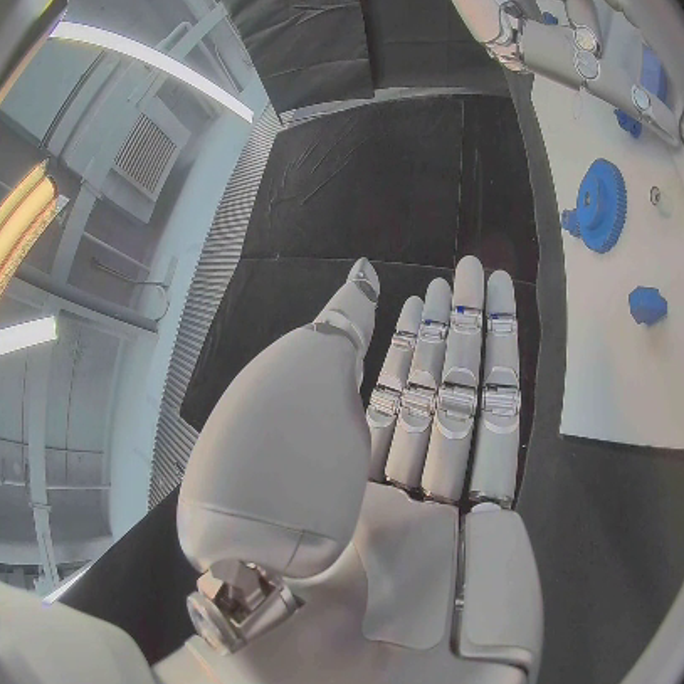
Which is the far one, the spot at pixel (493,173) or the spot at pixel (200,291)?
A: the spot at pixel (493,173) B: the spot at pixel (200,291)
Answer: B
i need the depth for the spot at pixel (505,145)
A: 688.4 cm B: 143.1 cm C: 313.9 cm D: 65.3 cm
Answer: D
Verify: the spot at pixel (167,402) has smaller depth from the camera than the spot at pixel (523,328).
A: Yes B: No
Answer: B
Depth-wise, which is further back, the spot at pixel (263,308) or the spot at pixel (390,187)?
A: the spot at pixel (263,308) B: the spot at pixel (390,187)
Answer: A
